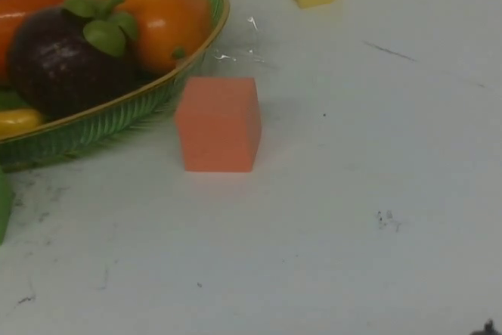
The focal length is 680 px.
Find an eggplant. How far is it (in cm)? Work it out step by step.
Pixel: (72, 64)
Opposite edges: (9, 77), (136, 32)
Size in pixels = sqrt((136 - 9)^2 + (77 - 32)^2) = 135 px
True size: about 7.3 cm
Depth = focal length * true size / size in pixels = 680 * 7.3 / 135 = 36.8 cm
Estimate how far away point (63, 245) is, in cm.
33.8
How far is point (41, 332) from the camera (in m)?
0.299
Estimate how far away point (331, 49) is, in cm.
46.1
